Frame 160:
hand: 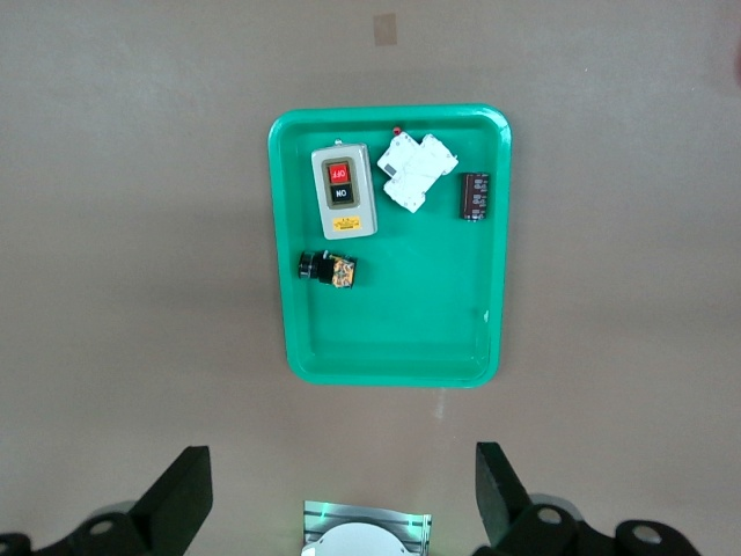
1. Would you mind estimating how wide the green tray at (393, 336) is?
26.2cm
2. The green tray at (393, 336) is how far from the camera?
57.8cm
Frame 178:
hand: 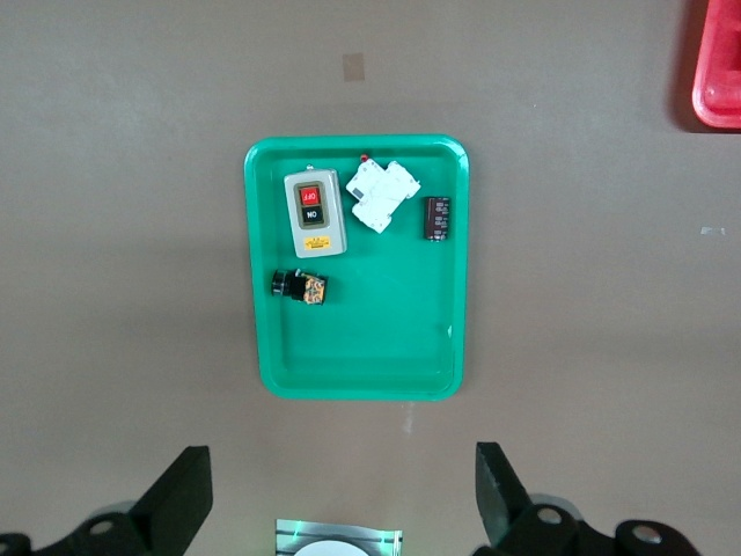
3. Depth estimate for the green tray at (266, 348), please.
57.8cm
